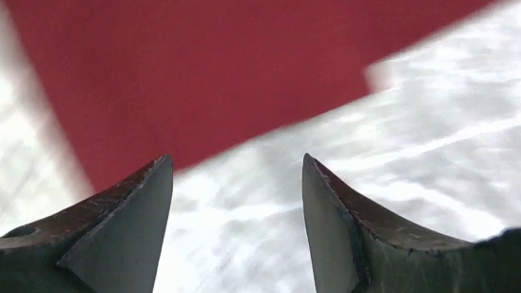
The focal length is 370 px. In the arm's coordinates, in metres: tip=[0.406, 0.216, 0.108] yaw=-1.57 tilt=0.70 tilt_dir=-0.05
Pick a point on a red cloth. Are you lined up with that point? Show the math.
Red cloth: pixel (191, 23)
Going straight down, the gripper lands at: (235, 123)
Offset right in the image ≈ -0.026 m
Offset up in the image ≈ 0.061 m
Image right, in the arm's axes = (cos(yaw), sin(yaw)) = (cos(-1.57), sin(-1.57)) = (0.001, -1.000)
Image up, in the arm's axes = (-sin(yaw), cos(yaw)) = (1.000, 0.001)
Move = offset right · image right + offset up · image up = -0.026 · (0.001, -1.000) + 0.061 · (1.000, 0.001) = (0.061, 0.026) m
Target = tip + move = (0.406, 0.216) + (0.061, 0.026) = (0.467, 0.242) m
Length of the move = √(0.061² + 0.026²) = 0.066 m
Lined up (within 0.02 m)? 0.066 ≥ 0.02, so no
